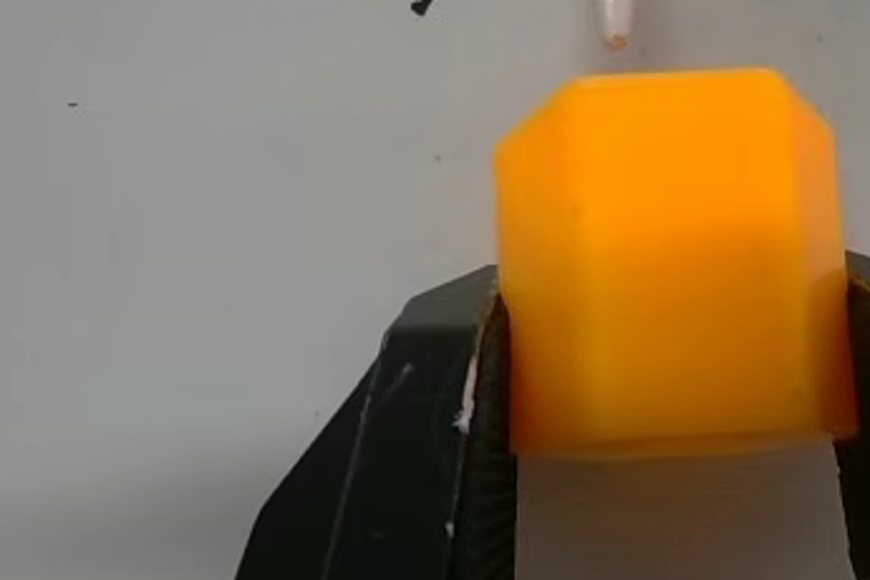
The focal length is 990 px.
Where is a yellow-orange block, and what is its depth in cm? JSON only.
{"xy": [674, 255], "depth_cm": 8.0}
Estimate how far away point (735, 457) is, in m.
0.094
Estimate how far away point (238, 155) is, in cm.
10.7
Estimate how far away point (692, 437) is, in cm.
7.7
